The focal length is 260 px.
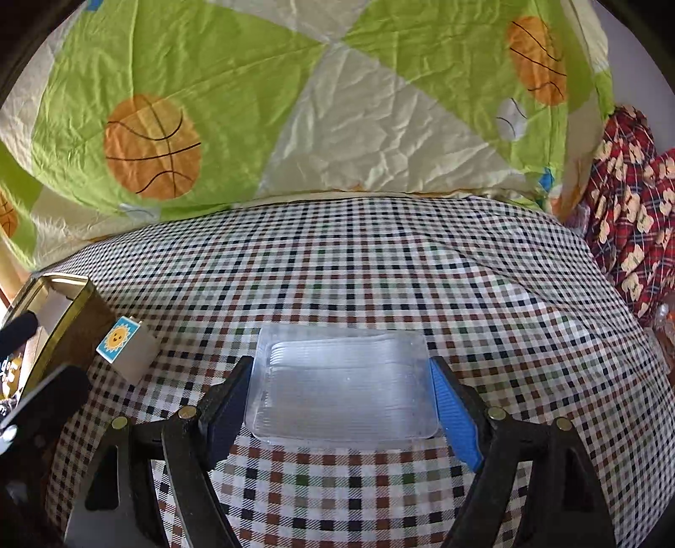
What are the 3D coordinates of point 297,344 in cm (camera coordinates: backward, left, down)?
(-11.6, 2.0, 2.5)

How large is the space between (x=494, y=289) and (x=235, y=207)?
0.323 metres

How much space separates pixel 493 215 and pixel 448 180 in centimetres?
7.8

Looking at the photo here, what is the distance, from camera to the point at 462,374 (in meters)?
0.147

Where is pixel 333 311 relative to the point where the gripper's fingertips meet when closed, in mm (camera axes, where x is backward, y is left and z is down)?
(-61, 7, -21)

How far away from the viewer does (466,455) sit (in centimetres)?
6.4

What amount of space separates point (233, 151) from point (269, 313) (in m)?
0.205

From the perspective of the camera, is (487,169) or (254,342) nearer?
(254,342)

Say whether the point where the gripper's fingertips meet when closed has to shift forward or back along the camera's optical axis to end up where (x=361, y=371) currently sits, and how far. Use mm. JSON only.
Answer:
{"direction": "back", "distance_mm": 20}

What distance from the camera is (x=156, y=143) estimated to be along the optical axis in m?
0.219

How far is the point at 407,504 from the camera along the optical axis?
93mm

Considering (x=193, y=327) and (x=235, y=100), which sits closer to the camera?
(x=193, y=327)

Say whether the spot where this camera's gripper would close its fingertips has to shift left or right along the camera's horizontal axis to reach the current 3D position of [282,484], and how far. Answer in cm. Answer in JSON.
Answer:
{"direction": "left", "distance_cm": 3.1}

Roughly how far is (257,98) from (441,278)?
0.270 metres

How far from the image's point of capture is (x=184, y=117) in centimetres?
20.9

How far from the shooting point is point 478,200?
12.44 inches

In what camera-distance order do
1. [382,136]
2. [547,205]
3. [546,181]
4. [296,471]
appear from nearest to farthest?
[296,471]
[382,136]
[546,181]
[547,205]

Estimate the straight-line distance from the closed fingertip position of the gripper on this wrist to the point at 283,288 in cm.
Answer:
10.2

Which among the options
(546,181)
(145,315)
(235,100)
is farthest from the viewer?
(546,181)

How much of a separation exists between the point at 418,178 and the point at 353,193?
0.089 m

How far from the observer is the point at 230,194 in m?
0.295

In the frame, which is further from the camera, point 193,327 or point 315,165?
point 315,165

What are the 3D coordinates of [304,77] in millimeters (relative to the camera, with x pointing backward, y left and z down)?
(-209, 39, -230)

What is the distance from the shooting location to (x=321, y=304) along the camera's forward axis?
195 millimetres

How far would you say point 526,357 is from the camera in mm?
149

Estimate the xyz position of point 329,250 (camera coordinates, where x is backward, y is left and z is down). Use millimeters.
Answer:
(-248, 11, -39)

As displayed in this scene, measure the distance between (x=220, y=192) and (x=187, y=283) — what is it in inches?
5.41
